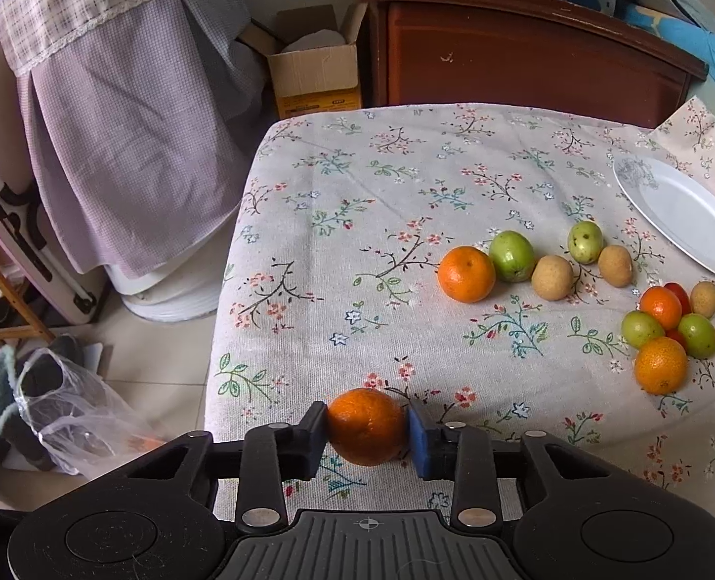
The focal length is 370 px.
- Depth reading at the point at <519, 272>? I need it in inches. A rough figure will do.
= 8
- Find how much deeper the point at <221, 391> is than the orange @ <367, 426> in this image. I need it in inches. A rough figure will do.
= 2
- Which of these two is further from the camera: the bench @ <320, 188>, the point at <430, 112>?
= point at <430, 112>
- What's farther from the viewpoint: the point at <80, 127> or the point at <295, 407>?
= point at <80, 127>
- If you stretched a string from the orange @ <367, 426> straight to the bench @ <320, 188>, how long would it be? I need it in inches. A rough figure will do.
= 9
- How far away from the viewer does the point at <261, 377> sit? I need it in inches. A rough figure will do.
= 7
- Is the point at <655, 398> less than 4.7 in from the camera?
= No.
